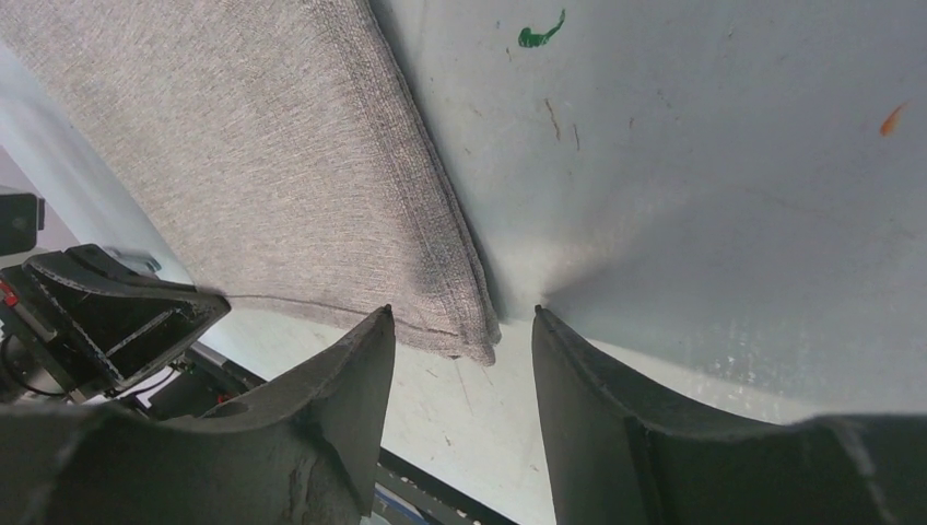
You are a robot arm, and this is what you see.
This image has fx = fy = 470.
Q: Is the napkin at pixel column 253, row 164 less than 5.4 centimeters away from the gripper tips or not? Write 1 for yes and 0 for no.
A: 0
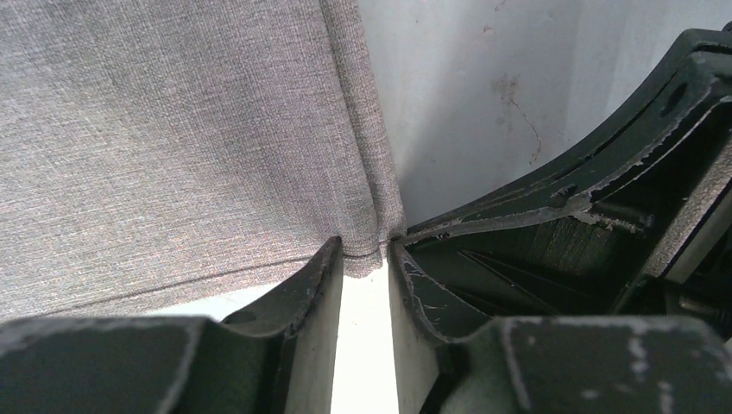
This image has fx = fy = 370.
Q: Is the light grey napkin at pixel column 173, row 147 less than 3.8 centimeters away from the gripper tips or not? Write 1 for yes and 0 for no.
A: 0
